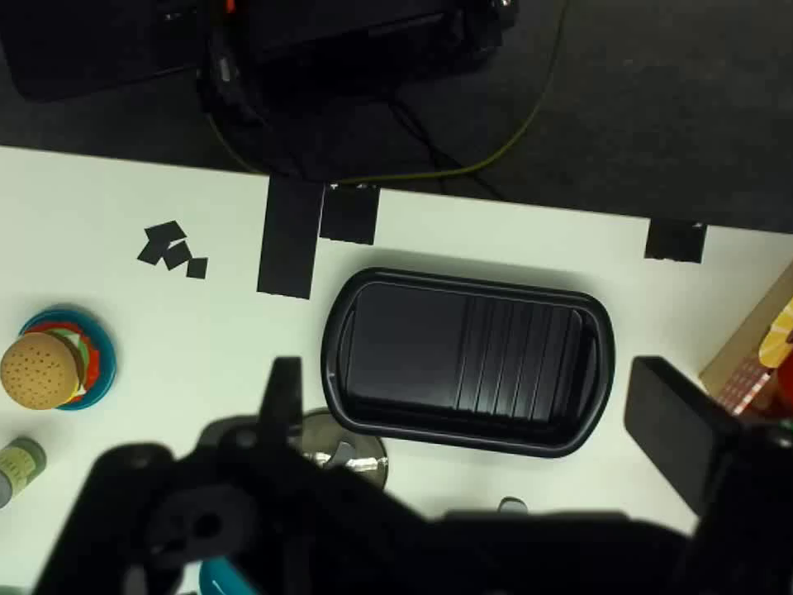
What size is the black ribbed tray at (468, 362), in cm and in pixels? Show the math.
Actual size ≈ 25.6 cm
Opposite edges: (323, 345), (611, 381)
Apparent size = sqrt((611 - 323)^2 + (381 - 345)^2) = 290 px
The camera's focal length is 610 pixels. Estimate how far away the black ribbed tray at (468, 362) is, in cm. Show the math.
Depth = focal length * actual size / apparent size = 610 * 25.6 / 290 = 53.8 cm
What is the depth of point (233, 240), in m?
0.55
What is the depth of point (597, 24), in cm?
125.6
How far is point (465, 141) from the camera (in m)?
1.31
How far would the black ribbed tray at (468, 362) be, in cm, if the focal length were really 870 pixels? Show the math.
Depth = focal length * actual size / apparent size = 870 * 25.6 / 290 = 76.8 cm
